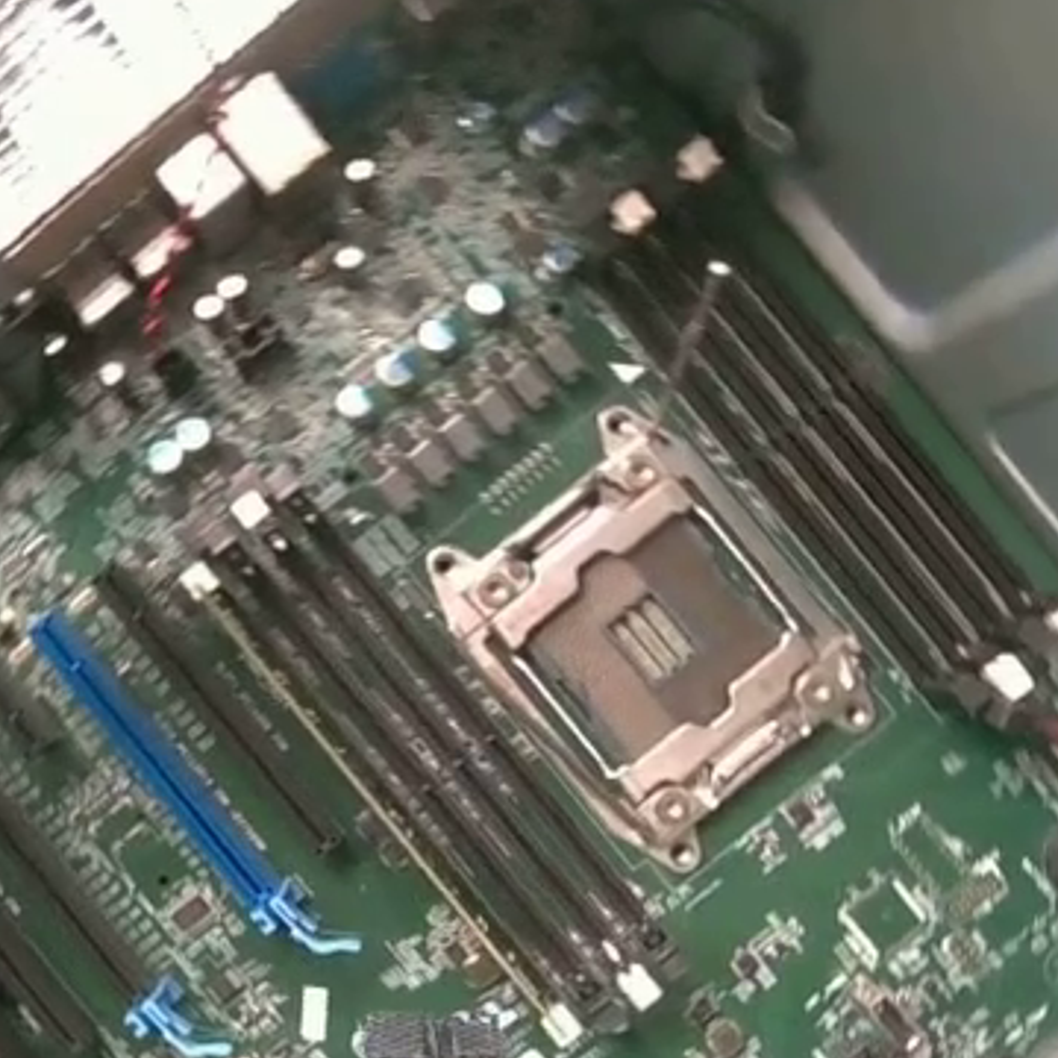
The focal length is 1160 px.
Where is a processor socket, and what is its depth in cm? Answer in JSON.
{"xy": [665, 653], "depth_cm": 29.2}
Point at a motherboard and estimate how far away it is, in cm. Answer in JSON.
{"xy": [489, 612], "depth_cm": 29.1}
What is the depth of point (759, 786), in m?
0.293
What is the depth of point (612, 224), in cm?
27.4
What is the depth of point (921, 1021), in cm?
29.3
